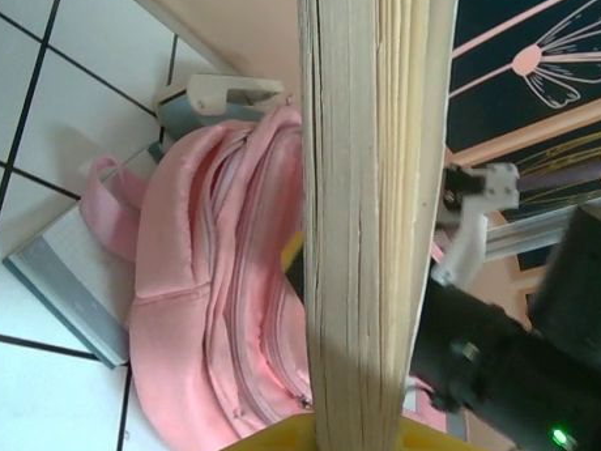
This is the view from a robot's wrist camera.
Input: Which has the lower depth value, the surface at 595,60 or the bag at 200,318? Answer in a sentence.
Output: In this photo, of the surface at 595,60 and the bag at 200,318, the one closer to the camera is the bag at 200,318.
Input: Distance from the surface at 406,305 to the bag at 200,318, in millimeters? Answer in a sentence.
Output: The bag at 200,318 and the surface at 406,305 are 257 mm apart.
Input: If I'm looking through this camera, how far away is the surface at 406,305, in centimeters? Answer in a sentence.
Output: The camera sees the surface at 406,305 at a depth of 6.9 cm.
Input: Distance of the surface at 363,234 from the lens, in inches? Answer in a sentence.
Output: From where the picture was taken, the surface at 363,234 is about 2.6 in away.
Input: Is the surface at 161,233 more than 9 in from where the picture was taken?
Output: yes
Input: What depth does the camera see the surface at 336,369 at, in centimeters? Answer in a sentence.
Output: In this image, the depth of the surface at 336,369 is roughly 6.9 cm.
